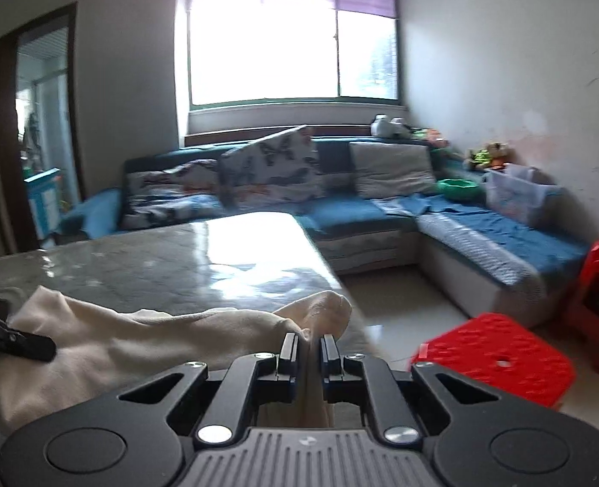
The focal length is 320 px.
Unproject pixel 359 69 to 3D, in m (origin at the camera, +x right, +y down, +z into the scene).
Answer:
(0.546, -1.654, 2.631)

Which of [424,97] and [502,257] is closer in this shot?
[502,257]

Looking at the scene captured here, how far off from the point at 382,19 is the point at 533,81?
1763mm

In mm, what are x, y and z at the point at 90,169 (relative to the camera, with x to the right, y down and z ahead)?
(-1452, -540, 1820)

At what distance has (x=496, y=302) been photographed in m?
1.07

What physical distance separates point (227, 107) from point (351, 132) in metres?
1.05

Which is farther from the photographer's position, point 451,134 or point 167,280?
point 451,134

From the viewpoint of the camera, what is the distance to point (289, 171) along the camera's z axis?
191.6 cm

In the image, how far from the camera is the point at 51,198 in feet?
8.59

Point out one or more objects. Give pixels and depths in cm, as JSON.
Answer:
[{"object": "glossy tabletop", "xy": [180, 264], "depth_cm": 44.0}]

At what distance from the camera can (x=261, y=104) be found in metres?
2.51

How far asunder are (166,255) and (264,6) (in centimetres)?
276.5

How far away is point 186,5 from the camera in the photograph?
2060mm

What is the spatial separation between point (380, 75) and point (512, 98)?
1487mm

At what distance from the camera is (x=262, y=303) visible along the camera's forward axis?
341 mm

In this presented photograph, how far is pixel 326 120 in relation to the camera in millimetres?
2651

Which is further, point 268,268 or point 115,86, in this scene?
point 115,86

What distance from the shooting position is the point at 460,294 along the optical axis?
4.301 feet
